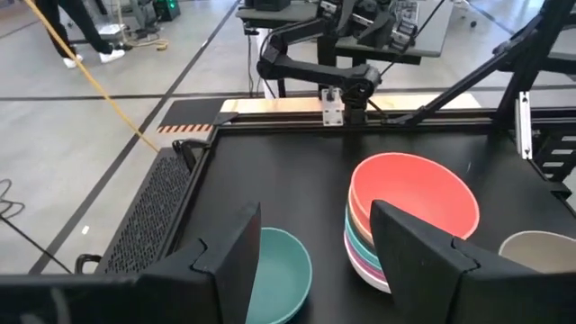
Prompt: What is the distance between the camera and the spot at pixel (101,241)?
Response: 1.60m

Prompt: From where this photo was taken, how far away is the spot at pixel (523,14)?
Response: 3.81m

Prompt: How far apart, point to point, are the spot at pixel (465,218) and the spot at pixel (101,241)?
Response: 1.81m

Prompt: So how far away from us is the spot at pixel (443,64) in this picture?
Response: 2.94m

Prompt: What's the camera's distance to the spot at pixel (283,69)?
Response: 0.74m

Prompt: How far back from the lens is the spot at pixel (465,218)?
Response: 0.34m

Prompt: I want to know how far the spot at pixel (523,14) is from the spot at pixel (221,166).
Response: 4.91m

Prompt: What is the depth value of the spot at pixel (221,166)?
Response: 0.69m

